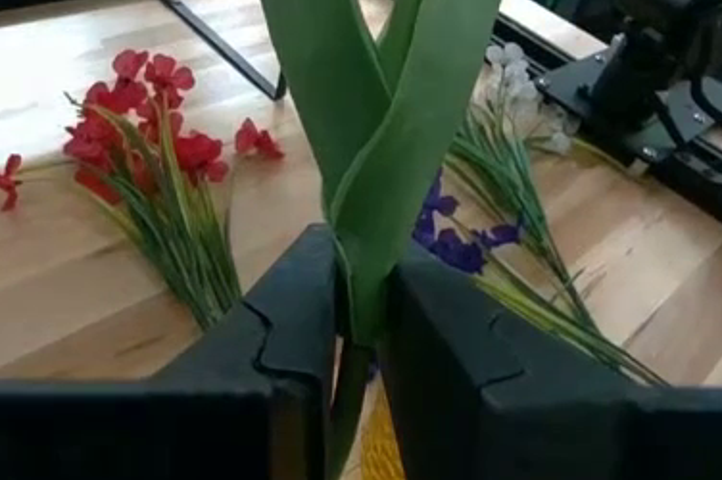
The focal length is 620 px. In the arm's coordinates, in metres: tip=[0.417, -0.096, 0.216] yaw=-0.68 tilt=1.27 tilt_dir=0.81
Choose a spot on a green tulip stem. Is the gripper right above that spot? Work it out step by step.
Green tulip stem: at (425, 89)
Spot straight below the gripper: (361, 259)
Offset right in the image ≈ 0.002 m
Offset up in the image ≈ 0.008 m
Image right, in the arm's axes = (cos(yaw), sin(yaw)) = (cos(-0.68), sin(-0.68)) = (0.778, -0.629)
Image up, in the arm's axes = (-sin(yaw), cos(yaw)) = (0.629, 0.778)
Move = offset right × image right + offset up × image up = 0.002 × (0.778, -0.629) + 0.008 × (0.629, 0.778) = (0.007, 0.005) m
Target = tip + move = (0.417, -0.096) + (0.007, 0.005) = (0.424, -0.091) m
Distance to move = √(0.007² + 0.005²) = 0.009 m
Lined up (within 0.02 m)? 0.009 < 0.02, so yes
